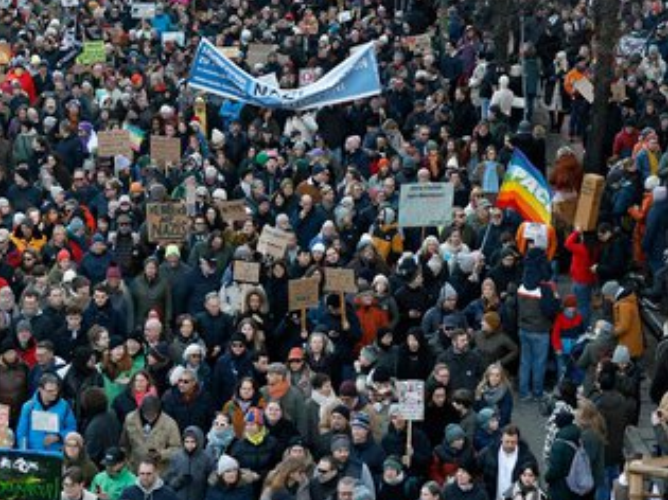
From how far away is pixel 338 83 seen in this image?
1118 inches

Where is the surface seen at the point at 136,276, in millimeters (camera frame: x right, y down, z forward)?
(-1682, 226, 22100)

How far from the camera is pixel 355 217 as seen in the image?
2410cm

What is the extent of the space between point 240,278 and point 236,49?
13560mm

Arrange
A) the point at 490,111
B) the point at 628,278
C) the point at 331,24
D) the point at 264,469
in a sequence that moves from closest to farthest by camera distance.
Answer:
the point at 264,469 → the point at 628,278 → the point at 490,111 → the point at 331,24

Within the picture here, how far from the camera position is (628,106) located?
103 feet

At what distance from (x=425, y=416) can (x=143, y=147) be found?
10.7 metres

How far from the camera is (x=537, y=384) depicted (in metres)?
21.2

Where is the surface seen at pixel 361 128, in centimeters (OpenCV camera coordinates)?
(31, -138, 2934)

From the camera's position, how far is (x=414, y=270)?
21.2m

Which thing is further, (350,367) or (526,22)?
(526,22)

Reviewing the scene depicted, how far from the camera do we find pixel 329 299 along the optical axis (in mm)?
21343

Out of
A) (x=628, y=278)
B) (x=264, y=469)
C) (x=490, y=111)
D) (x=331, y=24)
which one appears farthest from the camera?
(x=331, y=24)

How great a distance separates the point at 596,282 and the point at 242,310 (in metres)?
4.14

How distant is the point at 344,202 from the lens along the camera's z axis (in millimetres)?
24093

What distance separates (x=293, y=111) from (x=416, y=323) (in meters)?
8.60

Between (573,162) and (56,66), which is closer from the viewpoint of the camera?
(573,162)

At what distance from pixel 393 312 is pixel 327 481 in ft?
16.4

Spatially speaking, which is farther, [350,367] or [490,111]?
[490,111]

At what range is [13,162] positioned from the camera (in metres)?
27.0

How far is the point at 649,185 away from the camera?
24.8m

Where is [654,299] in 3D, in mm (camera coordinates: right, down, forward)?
(2912, 453, 23632)

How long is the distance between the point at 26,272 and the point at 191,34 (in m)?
16.8
